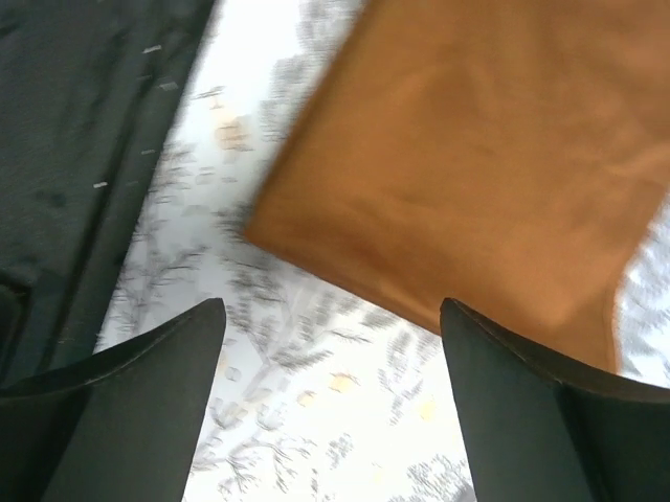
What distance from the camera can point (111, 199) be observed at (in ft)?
0.511

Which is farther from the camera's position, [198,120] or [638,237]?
[638,237]

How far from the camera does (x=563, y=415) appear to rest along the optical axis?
2.74 inches

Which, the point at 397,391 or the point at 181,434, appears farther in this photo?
the point at 397,391

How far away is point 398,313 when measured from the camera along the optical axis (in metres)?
0.202

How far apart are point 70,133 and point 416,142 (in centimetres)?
14.0

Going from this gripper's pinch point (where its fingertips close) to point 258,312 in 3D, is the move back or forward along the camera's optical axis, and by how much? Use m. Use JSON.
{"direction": "forward", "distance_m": 0.037}

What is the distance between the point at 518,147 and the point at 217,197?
15.6cm

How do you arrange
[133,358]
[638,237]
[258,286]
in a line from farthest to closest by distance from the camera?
[638,237] > [258,286] > [133,358]

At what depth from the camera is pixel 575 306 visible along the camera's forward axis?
0.258m

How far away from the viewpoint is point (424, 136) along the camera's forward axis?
19.2 centimetres

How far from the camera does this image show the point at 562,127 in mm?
224

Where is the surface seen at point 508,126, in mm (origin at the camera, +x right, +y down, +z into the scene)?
(89, -66, 210)

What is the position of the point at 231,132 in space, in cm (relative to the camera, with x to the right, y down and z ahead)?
(-4.2, -5.0, 16.6)

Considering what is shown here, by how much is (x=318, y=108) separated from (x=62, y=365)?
14.7 cm

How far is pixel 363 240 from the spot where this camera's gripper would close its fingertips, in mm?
49

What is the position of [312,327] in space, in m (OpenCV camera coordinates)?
(-0.011, 0.035, 0.198)

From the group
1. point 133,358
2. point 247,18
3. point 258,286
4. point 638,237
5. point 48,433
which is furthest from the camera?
point 638,237

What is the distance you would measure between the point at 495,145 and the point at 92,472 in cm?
20.9

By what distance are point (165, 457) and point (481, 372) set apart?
83mm

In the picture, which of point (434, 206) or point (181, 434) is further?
point (434, 206)

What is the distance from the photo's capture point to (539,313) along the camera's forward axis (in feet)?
0.802

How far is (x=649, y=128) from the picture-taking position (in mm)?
252

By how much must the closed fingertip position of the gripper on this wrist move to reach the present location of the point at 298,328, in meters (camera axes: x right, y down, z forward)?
(-0.016, 0.016, 0.046)

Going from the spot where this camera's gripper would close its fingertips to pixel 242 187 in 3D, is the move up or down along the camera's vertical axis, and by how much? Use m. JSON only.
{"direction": "up", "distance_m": 0.048}

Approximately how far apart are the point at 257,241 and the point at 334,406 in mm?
98

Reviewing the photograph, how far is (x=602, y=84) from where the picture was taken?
0.229m
